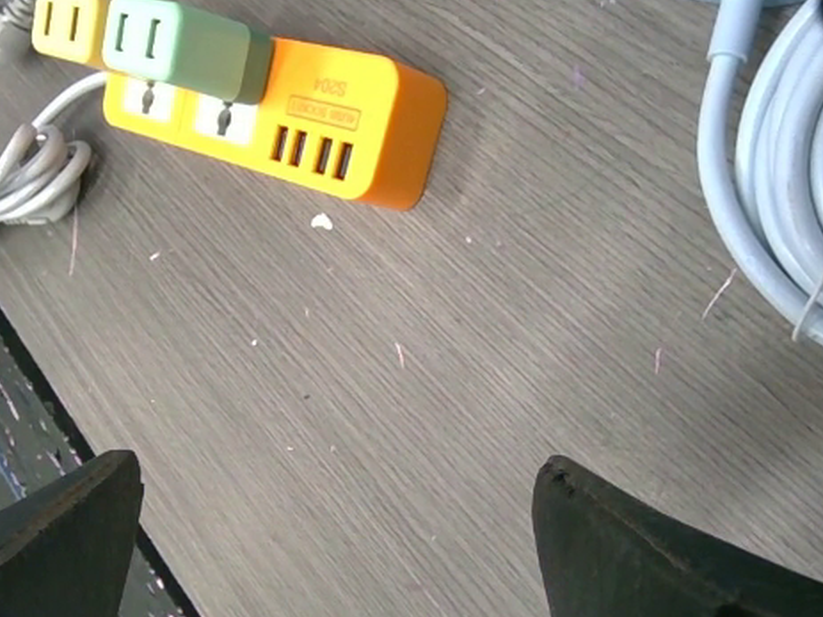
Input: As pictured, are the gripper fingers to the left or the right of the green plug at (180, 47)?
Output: Right
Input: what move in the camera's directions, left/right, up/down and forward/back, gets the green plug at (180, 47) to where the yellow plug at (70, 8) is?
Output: 48 millimetres to the left, 29 millimetres up and 32 millimetres forward
